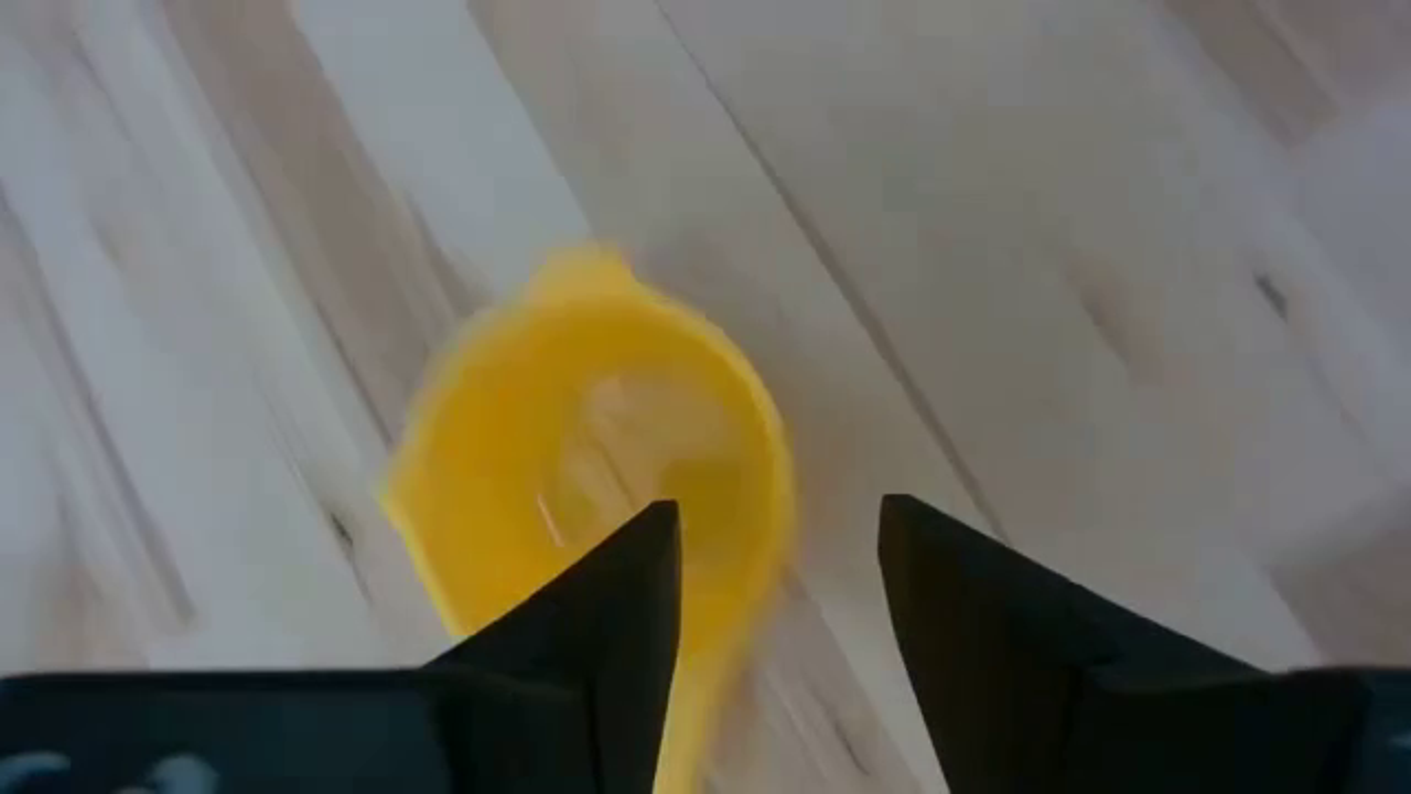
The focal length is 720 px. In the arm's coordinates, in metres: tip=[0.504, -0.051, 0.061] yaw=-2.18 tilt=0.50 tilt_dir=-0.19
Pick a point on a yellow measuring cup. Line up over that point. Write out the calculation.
Yellow measuring cup: at (596, 411)
Spot straight below the gripper: (813, 511)
Offset right in the picture ≈ -0.053 m
Offset up in the picture ≈ 0.025 m
Picture right, in the arm's axes = (cos(yaw), sin(yaw)) = (cos(-2.18), sin(-2.18)) = (-0.572, -0.820)
Picture up, in the arm's axes = (-sin(yaw), cos(yaw)) = (0.820, -0.572)
Move = offset right × picture right + offset up × picture up = -0.053 × (-0.572, -0.820) + 0.025 × (0.820, -0.572) = (0.051, 0.029) m
Target = tip + move = (0.504, -0.051) + (0.051, 0.029) = (0.555, -0.022) m
Length of the move = √(0.051² + 0.029²) = 0.059 m
Lined up already (within 0.02 m)? 0.059 ≥ 0.02, so no
